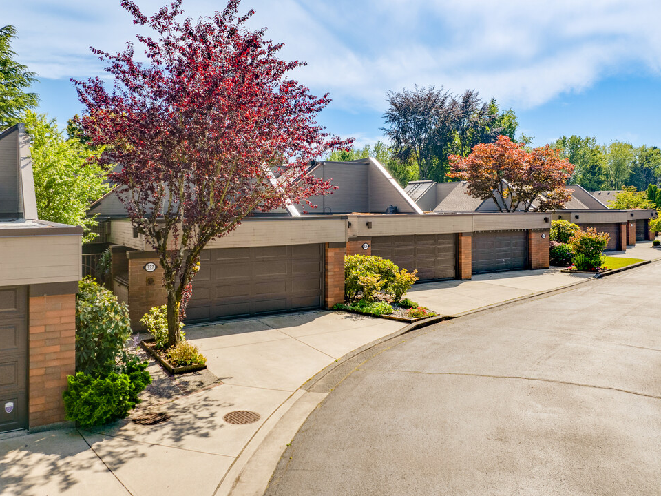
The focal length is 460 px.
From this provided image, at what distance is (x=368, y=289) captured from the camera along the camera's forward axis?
16.1 m

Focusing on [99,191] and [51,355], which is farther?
[99,191]

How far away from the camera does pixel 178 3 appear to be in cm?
958

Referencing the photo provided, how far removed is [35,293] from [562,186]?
103ft

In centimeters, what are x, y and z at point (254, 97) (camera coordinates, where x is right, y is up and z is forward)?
(-154, 304, 932)

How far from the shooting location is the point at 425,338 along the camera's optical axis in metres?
12.8

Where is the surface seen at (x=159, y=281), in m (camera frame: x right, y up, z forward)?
(-4.80, -0.94, 12.88)

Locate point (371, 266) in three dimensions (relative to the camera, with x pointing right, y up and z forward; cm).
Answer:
(148, -66, 1693)

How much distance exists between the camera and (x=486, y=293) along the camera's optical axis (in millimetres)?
19523

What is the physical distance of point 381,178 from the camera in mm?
26828

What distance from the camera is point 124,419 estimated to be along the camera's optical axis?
746cm

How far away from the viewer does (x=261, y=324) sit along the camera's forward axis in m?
13.8

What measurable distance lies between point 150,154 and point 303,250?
725 cm

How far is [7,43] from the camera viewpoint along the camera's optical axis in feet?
108

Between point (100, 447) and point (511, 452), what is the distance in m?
5.78

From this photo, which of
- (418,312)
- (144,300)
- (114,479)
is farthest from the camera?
(418,312)

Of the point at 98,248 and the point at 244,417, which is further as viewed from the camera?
the point at 98,248

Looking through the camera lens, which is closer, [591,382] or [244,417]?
[244,417]

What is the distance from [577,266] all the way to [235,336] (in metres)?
21.3

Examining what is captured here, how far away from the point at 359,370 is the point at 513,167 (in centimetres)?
2464

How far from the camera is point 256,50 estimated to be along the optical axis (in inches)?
383

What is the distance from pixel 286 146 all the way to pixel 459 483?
709cm

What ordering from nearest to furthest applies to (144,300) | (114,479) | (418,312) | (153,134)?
1. (114,479)
2. (153,134)
3. (144,300)
4. (418,312)
